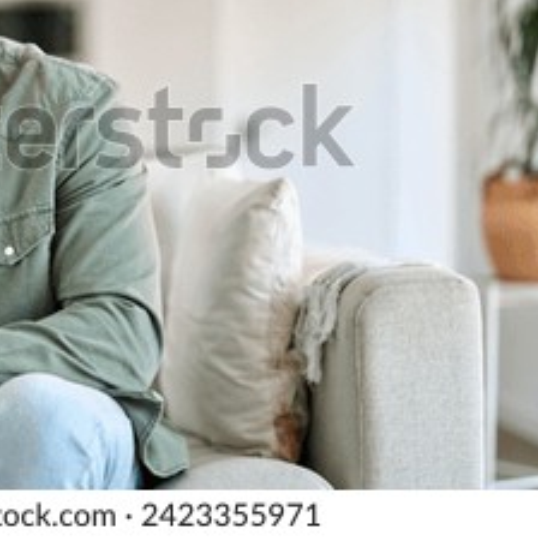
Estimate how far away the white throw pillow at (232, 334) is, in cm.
286.1
